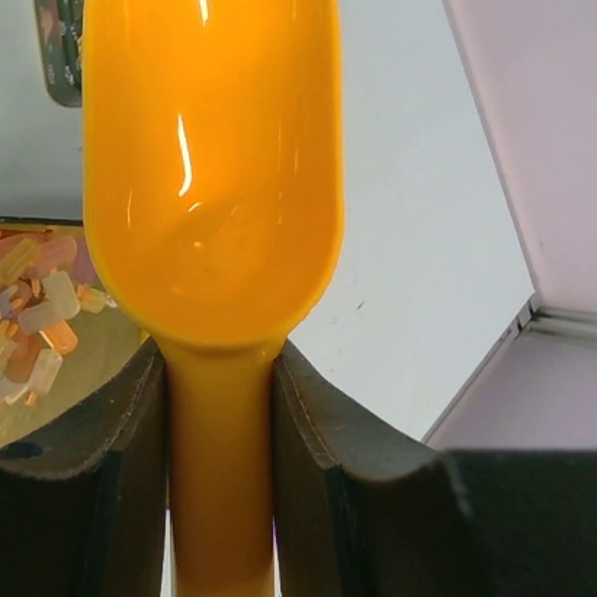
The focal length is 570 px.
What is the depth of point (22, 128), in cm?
33.1
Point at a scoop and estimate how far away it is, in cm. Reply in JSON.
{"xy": [212, 188], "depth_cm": 11.9}
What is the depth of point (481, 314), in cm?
60.6
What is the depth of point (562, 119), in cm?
53.4
